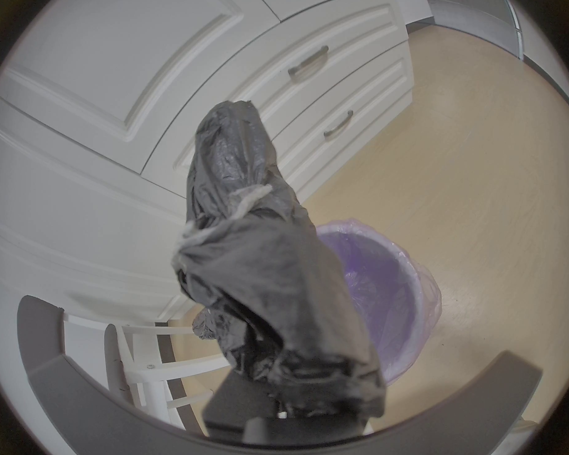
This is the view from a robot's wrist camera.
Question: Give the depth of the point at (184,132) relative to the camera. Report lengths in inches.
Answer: 9.5

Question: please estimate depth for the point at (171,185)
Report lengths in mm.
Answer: 295

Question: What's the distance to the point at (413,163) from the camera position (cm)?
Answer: 39.1

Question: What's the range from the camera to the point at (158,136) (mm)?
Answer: 218

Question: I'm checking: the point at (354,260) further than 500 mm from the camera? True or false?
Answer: False.

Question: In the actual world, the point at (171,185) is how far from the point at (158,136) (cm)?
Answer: 10.9

